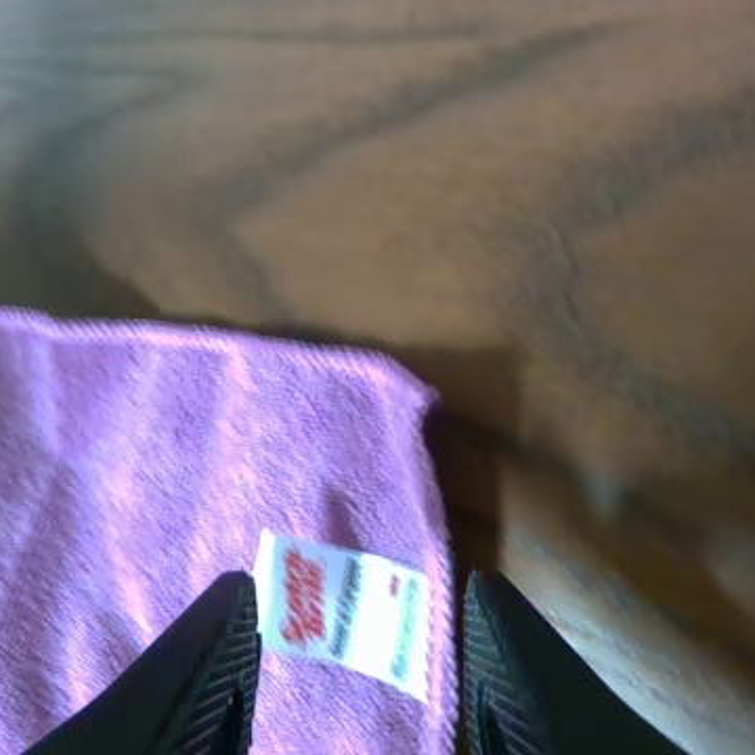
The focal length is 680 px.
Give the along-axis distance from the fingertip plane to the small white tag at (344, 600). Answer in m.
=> 0.031 meters
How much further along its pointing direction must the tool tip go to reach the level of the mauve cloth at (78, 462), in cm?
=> 9.3 centimeters
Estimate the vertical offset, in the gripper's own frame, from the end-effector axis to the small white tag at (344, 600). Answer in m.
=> down 0.024 meters
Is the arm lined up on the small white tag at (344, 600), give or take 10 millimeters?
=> no
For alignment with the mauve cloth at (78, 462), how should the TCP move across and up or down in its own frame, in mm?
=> left 79 millimeters, then down 32 millimeters
